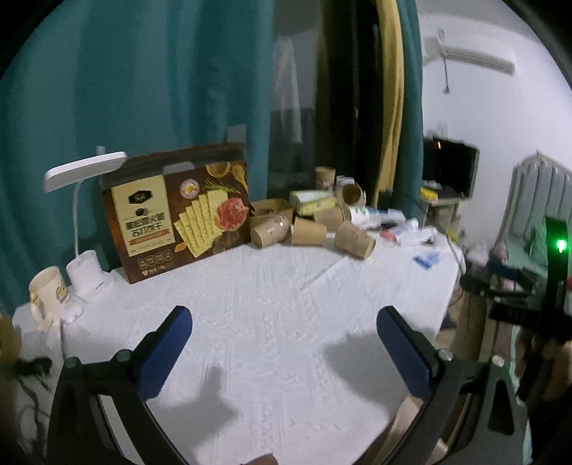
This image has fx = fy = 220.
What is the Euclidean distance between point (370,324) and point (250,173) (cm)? 50.0 cm
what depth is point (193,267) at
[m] 0.471 m
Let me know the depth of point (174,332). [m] 0.089 m
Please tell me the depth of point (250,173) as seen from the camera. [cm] 60.9 cm
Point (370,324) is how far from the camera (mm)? 328 mm
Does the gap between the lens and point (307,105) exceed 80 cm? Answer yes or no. yes
